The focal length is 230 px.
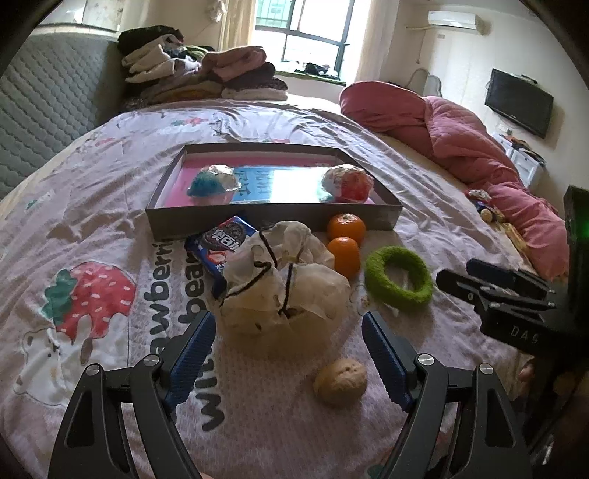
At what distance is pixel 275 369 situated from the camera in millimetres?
139

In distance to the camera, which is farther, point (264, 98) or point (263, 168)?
point (264, 98)

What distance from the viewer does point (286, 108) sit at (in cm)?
78.8

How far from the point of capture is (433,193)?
38.7 cm

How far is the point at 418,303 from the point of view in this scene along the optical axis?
17.4 centimetres

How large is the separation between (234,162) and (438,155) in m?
0.662

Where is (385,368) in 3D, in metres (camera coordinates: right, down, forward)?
(0.040, 0.049, 0.082)

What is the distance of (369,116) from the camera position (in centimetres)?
79.5

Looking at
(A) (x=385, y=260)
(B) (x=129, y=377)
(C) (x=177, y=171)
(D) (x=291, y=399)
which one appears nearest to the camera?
(B) (x=129, y=377)

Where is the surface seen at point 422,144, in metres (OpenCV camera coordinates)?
(0.513, -0.422, 0.708)

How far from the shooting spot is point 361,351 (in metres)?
0.156

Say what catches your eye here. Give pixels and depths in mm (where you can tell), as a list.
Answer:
- crumpled pale cloth bag (284, 280): 134 mm
- shallow grey box (272, 217)
- blue Oreo packet (217, 245): 184 mm
- walnut (341, 381): 113 mm
- strawberry-print bedsheet (92, 228)

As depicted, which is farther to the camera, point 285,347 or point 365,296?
point 365,296

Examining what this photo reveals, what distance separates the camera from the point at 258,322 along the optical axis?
0.134 meters

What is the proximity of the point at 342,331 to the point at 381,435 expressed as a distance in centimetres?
8.8

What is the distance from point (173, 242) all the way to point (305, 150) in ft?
1.029

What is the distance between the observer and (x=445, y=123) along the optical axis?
2.020ft

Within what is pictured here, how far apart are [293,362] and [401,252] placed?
0.153 metres
